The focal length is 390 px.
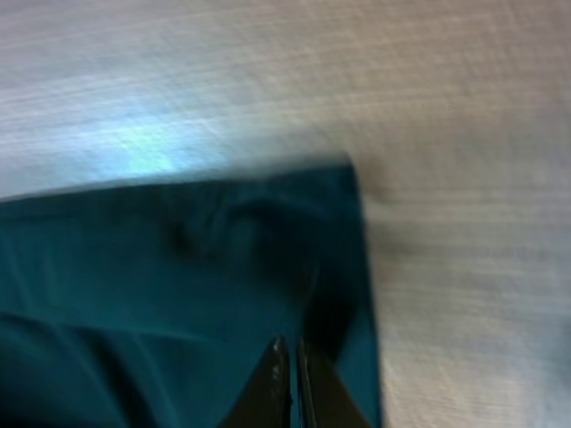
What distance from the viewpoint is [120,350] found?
22.0 cm

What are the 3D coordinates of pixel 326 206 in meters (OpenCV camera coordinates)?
(0.019, -0.003, 0.174)

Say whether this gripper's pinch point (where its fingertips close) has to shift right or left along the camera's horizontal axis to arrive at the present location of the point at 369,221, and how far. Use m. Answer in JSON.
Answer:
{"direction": "right", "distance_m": 0.033}

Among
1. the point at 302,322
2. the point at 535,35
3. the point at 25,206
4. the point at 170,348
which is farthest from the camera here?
the point at 25,206

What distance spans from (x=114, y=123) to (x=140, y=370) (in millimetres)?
136

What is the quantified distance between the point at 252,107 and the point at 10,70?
0.523ft

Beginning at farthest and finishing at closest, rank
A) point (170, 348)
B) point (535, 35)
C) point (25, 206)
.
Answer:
point (25, 206)
point (170, 348)
point (535, 35)

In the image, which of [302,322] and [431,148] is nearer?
[431,148]

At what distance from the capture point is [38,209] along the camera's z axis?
23.3cm

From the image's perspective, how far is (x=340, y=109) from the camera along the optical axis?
16.9 cm

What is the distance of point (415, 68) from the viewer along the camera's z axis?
0.157 m

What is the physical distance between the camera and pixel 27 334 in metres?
0.243

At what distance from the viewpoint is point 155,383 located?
21.4 cm

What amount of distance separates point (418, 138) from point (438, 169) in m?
0.015

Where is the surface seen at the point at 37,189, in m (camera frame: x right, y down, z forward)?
(-0.146, -0.014, 0.232)

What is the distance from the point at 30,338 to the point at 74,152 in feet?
0.392

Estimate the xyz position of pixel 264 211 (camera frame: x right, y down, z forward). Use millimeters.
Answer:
(-10, -1, 184)

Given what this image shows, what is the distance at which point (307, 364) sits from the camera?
3.01 inches

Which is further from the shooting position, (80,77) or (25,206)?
(25,206)

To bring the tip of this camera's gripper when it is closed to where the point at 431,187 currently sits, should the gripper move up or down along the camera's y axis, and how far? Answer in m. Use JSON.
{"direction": "up", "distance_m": 0.046}

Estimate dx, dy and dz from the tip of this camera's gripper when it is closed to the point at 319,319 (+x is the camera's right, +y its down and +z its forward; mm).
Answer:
(12, 14, 84)

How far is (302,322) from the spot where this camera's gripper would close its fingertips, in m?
0.089

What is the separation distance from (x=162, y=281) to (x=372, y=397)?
12.0 centimetres

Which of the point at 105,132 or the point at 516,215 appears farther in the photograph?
the point at 105,132

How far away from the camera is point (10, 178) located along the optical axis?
0.239 meters

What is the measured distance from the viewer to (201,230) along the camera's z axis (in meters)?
0.197

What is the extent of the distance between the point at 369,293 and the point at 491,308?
0.050 meters
